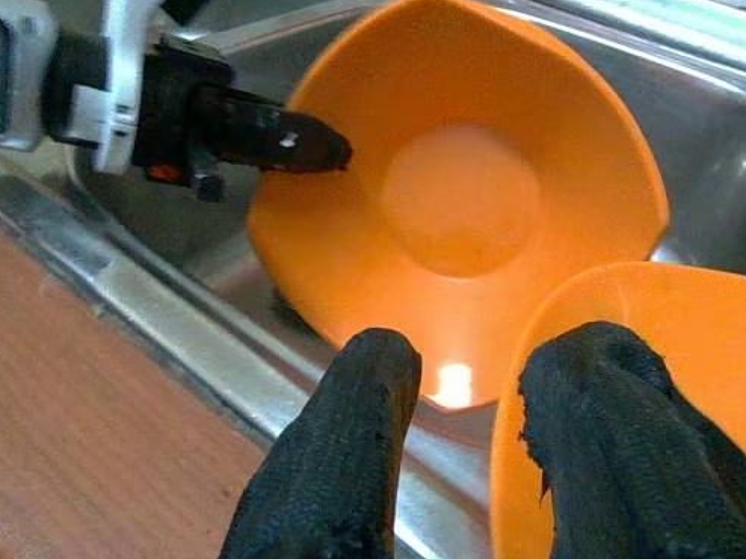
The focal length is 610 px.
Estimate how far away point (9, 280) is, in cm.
21.4
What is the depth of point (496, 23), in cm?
27.8
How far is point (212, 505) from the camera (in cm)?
16.3
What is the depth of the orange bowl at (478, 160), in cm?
31.5
